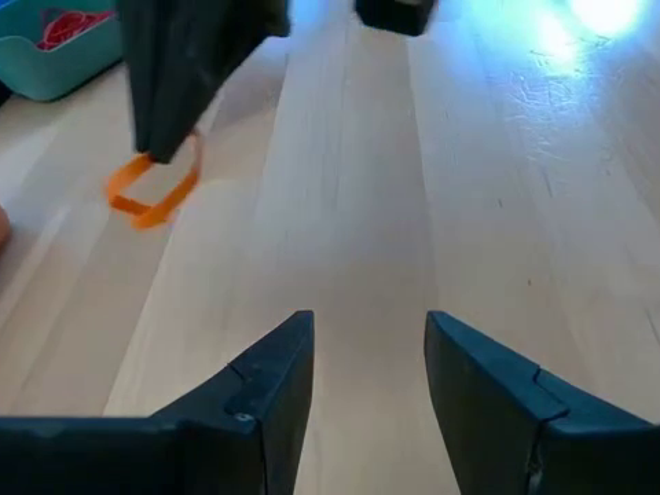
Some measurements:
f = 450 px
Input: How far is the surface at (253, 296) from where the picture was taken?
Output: 20.4 cm.
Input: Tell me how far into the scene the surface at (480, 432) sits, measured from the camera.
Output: 7.6 cm.
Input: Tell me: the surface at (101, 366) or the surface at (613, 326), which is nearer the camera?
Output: The surface at (613, 326).
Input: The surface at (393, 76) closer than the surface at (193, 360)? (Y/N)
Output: N.
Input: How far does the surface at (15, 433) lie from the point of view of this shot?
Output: 3.5 cm.
